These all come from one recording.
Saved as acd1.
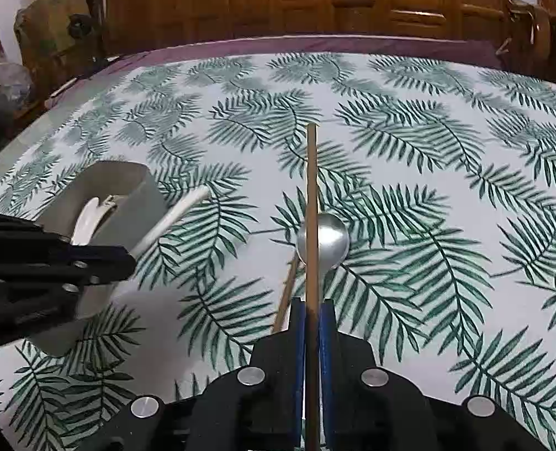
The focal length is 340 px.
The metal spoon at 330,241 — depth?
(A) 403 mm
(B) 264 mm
(B) 264 mm
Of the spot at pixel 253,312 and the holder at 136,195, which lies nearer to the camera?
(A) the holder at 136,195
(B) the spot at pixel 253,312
(B) the spot at pixel 253,312
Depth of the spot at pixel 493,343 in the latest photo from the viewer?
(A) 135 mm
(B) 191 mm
(B) 191 mm
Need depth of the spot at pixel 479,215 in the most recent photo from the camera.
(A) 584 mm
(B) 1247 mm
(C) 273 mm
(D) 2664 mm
(C) 273 mm
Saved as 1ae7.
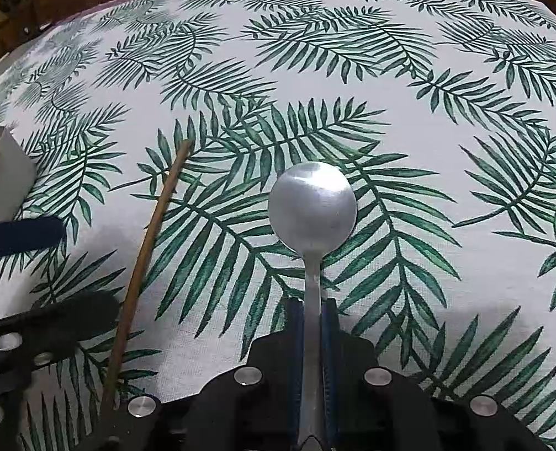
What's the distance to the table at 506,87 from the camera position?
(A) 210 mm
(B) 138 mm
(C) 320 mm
(A) 210 mm
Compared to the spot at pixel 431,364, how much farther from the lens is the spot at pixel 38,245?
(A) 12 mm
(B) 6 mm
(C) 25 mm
(C) 25 mm
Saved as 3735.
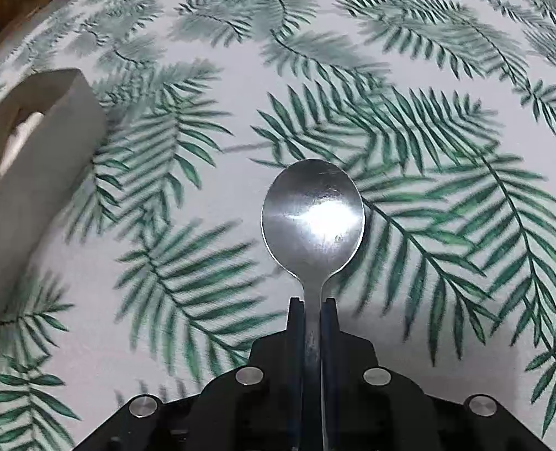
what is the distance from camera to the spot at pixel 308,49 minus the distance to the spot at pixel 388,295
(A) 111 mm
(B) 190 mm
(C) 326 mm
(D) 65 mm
(A) 111 mm
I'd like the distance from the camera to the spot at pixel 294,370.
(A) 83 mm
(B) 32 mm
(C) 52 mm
(A) 83 mm
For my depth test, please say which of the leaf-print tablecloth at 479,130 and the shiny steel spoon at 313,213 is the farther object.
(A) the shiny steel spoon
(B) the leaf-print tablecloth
(B) the leaf-print tablecloth
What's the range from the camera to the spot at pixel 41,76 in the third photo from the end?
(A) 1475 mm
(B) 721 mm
(A) 1475 mm
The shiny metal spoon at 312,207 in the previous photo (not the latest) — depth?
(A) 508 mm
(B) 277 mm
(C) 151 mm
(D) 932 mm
(C) 151 mm
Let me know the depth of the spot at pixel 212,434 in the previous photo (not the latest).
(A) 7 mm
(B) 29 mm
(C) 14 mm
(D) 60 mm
(D) 60 mm
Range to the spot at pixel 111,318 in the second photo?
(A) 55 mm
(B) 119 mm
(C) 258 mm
(B) 119 mm
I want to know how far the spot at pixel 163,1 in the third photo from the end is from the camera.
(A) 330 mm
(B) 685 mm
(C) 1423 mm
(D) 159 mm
(C) 1423 mm
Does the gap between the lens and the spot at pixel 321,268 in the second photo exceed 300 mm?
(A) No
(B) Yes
(A) No
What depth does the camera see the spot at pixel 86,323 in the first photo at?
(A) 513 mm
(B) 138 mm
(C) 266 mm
(C) 266 mm
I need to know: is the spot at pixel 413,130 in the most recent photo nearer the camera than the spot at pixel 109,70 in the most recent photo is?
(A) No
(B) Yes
(B) Yes
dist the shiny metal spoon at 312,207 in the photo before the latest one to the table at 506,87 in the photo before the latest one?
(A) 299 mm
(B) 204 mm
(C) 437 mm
(B) 204 mm
